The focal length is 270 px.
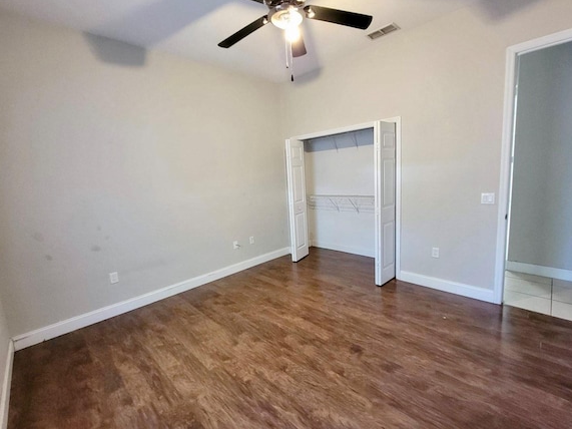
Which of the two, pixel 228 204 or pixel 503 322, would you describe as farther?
pixel 228 204

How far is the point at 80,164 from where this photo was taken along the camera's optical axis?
2.79 m

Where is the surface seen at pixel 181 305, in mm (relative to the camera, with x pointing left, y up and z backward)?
(1233, -1074, -3268)

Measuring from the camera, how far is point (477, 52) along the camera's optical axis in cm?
252

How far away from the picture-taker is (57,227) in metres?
2.71

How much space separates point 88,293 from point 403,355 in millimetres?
3142

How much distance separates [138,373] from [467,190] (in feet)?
11.5

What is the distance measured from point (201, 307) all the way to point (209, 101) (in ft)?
8.91

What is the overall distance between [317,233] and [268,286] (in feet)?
6.49

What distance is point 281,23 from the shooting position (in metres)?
2.00

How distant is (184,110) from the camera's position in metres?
3.48

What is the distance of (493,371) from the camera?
6.17 feet

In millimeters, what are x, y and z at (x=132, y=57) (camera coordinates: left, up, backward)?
(1748, 1802, -3049)

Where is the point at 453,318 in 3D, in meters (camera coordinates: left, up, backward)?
(-1.63, -1.00, -2.55)

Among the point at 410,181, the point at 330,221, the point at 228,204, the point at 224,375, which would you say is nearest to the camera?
the point at 224,375

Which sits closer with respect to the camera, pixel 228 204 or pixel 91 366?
pixel 91 366

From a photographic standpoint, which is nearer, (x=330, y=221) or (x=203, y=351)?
(x=203, y=351)

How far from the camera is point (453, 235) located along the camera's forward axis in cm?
296

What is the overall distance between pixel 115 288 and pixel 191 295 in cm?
84

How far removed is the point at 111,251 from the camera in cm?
305

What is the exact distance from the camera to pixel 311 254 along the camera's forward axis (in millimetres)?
4903

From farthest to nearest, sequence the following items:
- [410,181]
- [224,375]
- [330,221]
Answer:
[330,221], [410,181], [224,375]

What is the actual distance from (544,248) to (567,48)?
92.5 inches
